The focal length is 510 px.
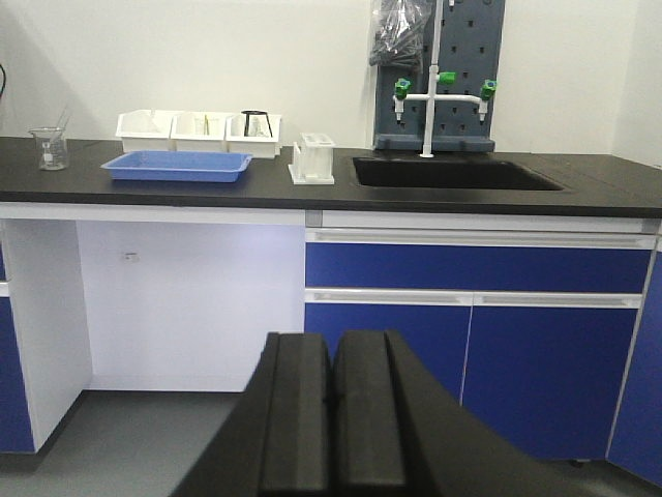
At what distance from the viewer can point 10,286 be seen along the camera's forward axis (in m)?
1.184

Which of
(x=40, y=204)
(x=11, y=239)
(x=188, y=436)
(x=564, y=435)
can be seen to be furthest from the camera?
(x=188, y=436)

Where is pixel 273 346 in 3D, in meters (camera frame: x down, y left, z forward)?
(0.023, 0.012, 0.105)

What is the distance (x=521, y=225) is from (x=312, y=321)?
519 millimetres

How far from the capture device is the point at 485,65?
170.2cm

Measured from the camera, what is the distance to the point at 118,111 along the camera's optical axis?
1.768 m

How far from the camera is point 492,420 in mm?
1290

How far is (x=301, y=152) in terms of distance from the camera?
125.5 centimetres

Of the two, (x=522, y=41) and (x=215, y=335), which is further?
(x=522, y=41)

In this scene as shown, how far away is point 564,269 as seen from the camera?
1.182m

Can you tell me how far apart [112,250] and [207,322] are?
35.4 centimetres

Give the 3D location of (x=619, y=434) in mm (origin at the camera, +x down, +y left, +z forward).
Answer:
(499, -709, 1294)

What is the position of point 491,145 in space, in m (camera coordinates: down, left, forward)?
(-0.288, -0.521, 1.700)

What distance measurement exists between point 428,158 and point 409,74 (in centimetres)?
30.2

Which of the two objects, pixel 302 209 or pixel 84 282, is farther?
pixel 84 282

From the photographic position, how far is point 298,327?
63.07 inches

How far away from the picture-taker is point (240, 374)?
165.4cm

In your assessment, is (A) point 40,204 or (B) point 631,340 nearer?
(A) point 40,204

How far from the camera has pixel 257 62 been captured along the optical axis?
5.650 ft

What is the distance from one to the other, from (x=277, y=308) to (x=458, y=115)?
2.889 feet

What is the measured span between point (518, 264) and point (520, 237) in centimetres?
6.5

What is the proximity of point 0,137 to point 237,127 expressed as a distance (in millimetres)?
847

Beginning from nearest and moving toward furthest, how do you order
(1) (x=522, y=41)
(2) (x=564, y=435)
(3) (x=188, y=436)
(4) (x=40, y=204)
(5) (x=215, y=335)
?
(4) (x=40, y=204) < (2) (x=564, y=435) < (3) (x=188, y=436) < (5) (x=215, y=335) < (1) (x=522, y=41)
